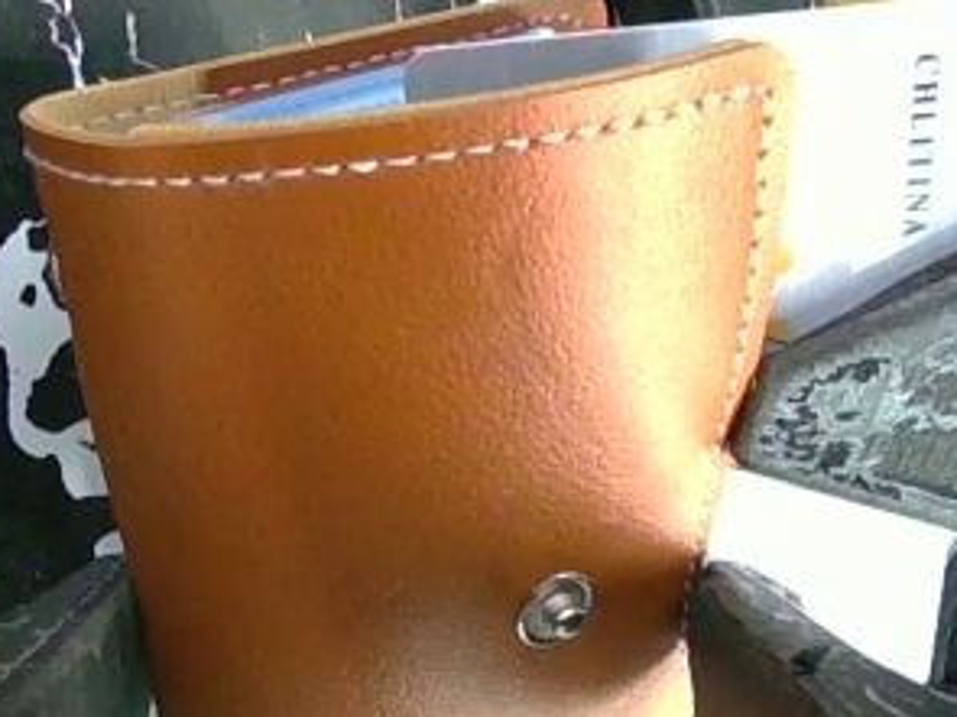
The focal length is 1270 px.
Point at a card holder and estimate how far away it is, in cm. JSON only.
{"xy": [413, 358], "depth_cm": 10.8}
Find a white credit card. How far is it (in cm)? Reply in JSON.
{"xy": [890, 76], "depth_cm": 11.4}
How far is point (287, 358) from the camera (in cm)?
10.7
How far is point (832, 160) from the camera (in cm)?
11.9
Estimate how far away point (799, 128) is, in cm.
11.7
